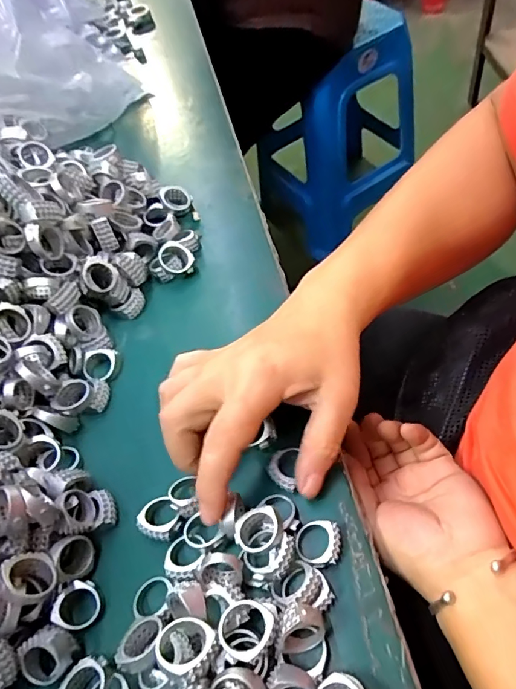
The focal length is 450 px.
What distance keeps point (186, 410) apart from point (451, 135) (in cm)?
24.9

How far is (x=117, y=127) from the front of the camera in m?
0.512

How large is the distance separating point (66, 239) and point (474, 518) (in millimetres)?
322

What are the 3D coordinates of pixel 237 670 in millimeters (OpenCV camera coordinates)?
(-8, 141, 181)

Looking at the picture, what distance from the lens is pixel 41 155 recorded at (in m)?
0.410

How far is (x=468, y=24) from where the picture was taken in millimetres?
1627

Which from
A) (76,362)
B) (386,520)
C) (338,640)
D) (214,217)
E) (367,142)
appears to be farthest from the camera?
(367,142)

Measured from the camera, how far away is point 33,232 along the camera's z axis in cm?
32.8

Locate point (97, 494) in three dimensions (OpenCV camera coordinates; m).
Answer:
(-0.088, 0.089, 0.269)

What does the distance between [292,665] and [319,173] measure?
112.1cm

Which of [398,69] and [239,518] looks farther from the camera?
[398,69]

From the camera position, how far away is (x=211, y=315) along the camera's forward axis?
0.358 meters

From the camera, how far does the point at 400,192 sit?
30.1cm

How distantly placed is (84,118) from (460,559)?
50.3 centimetres

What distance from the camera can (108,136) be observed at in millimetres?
509

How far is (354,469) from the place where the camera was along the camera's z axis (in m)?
0.279

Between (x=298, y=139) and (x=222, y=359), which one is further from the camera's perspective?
(x=298, y=139)

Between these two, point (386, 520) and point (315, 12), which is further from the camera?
point (315, 12)

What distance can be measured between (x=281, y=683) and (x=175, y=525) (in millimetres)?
99

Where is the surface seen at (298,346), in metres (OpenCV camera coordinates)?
(0.024, 0.003, 0.242)

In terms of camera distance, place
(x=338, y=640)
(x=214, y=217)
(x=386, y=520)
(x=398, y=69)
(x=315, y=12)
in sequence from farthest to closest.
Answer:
(x=398, y=69) → (x=315, y=12) → (x=214, y=217) → (x=386, y=520) → (x=338, y=640)

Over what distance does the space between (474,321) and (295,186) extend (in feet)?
2.962

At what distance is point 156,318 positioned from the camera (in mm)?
352
